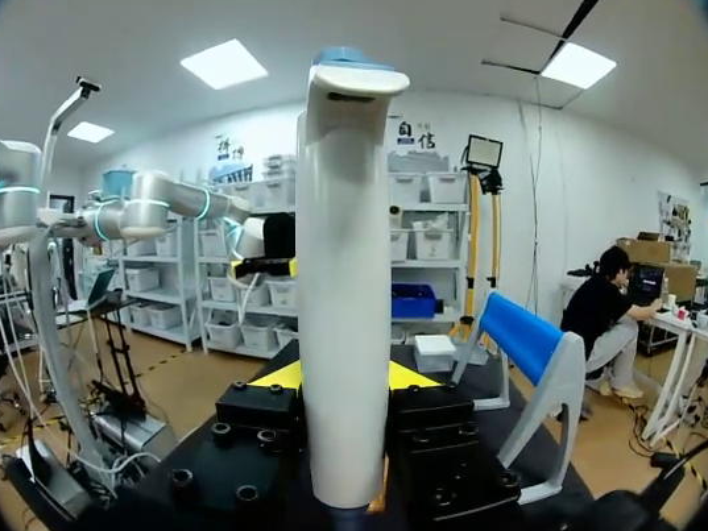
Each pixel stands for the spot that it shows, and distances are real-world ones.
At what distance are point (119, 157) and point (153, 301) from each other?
2.531 m

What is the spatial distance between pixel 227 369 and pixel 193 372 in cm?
32.1

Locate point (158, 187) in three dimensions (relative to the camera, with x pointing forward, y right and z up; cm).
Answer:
(57.4, -50.7, 20.1)

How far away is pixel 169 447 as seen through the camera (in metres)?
0.839

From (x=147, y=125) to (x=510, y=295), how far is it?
185.68 inches

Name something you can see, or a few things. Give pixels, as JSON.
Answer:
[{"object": "white plastic pipette", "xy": [344, 270]}]

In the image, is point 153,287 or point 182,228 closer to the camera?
point 182,228

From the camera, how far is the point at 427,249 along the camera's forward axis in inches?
78.29

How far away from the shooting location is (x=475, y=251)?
1828 mm

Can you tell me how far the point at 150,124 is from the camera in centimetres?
252.5

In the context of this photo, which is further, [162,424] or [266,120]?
[266,120]

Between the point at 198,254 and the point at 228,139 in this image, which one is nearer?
the point at 198,254

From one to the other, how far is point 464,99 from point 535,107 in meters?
0.857

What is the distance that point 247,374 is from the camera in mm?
2075

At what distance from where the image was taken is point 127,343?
7.481 feet

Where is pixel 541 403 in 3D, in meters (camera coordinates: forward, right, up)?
(0.215, 0.196, -0.145)

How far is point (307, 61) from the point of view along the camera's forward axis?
1879mm

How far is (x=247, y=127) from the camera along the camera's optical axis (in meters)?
2.658
